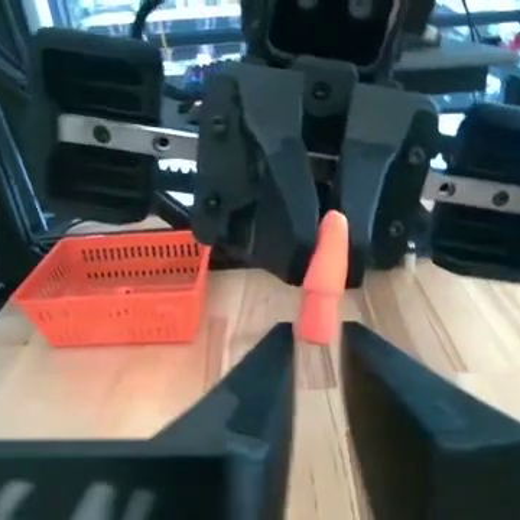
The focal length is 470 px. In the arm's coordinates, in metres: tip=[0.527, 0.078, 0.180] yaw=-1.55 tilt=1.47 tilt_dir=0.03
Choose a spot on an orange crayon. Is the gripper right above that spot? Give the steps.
Orange crayon: pixel (322, 282)
Spot straight below the gripper: (323, 340)
Gap right in the image ≈ 0.000 m
Gap up in the image ≈ 0.010 m
Image right, in the arm's axes = (cos(yaw), sin(yaw)) = (cos(-1.55), sin(-1.55)) = (0.021, -1.000)
Image up, in the arm's axes = (-sin(yaw), cos(yaw)) = (1.000, 0.021)
Move = gap right × image right + gap up × image up = 0.000 × (0.021, -1.000) + 0.010 × (1.000, 0.021) = (0.010, 0.000) m
Goal = tip + move = (0.527, 0.078) + (0.010, 0.000) = (0.537, 0.078) m
Distance to move = √(0.010² + 0.000²) = 0.010 m
Lined up (within 0.02 m)? 0.010 < 0.02, so yes
